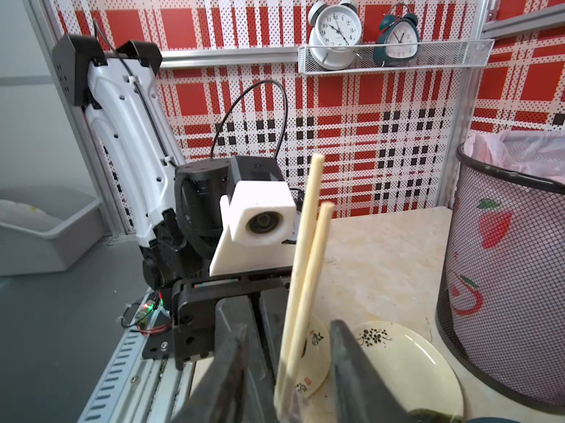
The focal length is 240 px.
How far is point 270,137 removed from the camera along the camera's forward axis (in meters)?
0.665

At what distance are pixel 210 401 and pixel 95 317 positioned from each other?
51.8cm

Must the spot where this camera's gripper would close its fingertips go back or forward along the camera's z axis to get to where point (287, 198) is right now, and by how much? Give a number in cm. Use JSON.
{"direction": "forward", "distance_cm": 3.7}

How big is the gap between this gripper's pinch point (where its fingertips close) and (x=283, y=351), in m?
0.008

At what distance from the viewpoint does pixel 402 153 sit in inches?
28.76

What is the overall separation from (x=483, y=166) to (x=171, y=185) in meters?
0.348

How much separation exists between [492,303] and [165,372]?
446mm

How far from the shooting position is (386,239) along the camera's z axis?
62.3 centimetres

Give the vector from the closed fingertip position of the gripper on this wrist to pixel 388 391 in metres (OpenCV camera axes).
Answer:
(0.027, -0.003, -0.031)

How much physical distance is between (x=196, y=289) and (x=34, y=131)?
767 mm

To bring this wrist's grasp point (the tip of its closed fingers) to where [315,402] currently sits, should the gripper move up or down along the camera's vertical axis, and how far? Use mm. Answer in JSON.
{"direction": "down", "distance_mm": 181}

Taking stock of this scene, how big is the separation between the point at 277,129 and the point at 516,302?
574 millimetres

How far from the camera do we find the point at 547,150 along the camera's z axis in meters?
0.330

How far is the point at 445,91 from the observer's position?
0.669 m

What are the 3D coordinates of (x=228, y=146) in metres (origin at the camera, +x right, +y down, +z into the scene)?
(-0.149, -0.170, 0.662)

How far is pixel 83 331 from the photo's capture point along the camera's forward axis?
421mm

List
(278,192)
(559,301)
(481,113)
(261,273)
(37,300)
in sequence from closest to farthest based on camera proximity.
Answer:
(278,192)
(261,273)
(559,301)
(37,300)
(481,113)

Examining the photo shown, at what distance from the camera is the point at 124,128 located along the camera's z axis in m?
0.289

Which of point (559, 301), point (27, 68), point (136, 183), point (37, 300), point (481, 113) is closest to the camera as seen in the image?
point (559, 301)

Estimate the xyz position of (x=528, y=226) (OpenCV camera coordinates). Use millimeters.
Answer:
(245, 14, 232)

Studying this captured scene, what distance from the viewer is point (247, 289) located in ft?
0.541

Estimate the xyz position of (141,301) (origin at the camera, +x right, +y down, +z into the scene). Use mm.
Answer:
(-278, 165, 474)

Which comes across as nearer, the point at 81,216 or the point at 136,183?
the point at 136,183

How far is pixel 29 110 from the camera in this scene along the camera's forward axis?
59.2cm

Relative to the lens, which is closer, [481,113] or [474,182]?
[474,182]

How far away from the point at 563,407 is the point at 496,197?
0.828 feet

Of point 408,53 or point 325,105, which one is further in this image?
point 325,105
